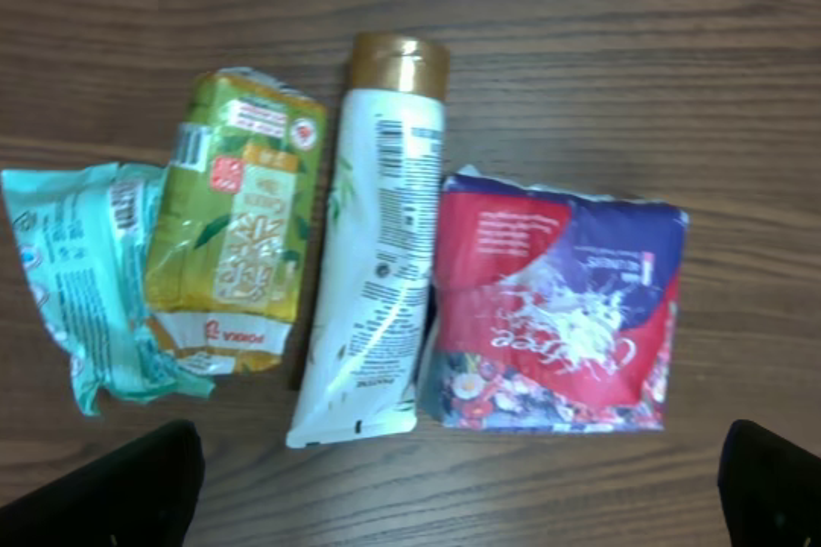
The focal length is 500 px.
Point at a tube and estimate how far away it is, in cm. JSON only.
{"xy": [356, 401], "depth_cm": 26.1}
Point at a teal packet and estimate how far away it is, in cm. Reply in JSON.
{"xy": [82, 211], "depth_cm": 23.4}
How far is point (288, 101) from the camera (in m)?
0.226
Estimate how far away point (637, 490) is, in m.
0.327
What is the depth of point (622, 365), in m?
0.246
